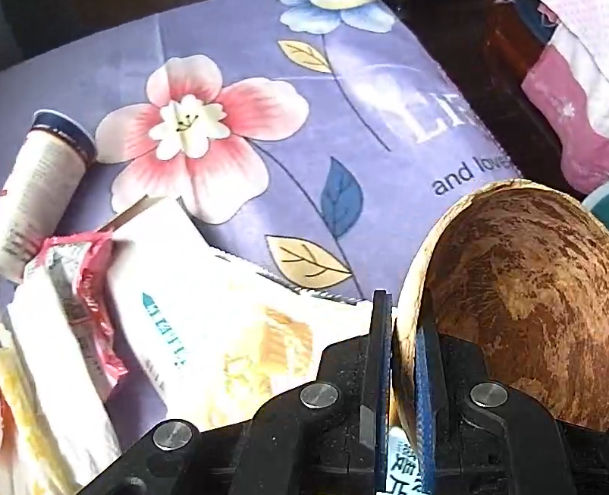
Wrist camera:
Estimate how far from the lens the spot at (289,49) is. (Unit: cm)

About 37.4cm from the camera.

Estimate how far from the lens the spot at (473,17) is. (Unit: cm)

About 116.9cm from the camera.

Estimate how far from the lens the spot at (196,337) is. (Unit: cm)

About 23.7cm from the camera.

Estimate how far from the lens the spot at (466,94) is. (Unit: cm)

About 101.5cm from the camera.

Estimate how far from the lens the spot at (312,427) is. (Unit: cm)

About 7.8cm from the camera.

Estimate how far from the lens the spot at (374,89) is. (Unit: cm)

About 34.0cm from the camera.

